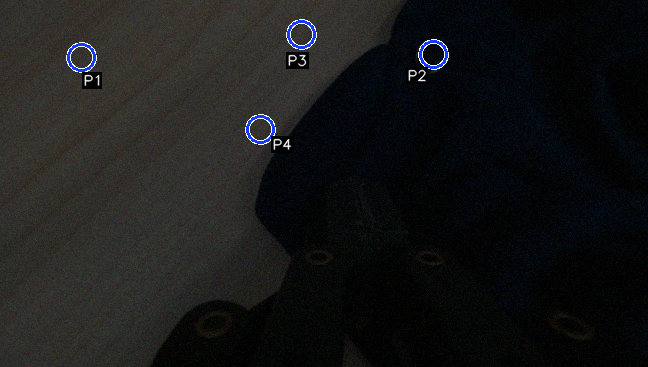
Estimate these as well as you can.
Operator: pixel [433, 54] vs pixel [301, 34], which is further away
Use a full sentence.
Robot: Between pixel [433, 54] and pixel [301, 34], the object deeper in the scene is pixel [301, 34].
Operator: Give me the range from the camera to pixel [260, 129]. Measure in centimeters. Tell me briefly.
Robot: The camera's distance to pixel [260, 129] comes out to 12.7cm.
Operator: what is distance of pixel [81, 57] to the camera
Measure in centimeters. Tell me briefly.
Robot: Pixel [81, 57] sits 12.9cm from the camera.
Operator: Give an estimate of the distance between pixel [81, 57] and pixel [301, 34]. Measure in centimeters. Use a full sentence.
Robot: A straight line from pixel [81, 57] to pixel [301, 34] would be 8.7cm long.
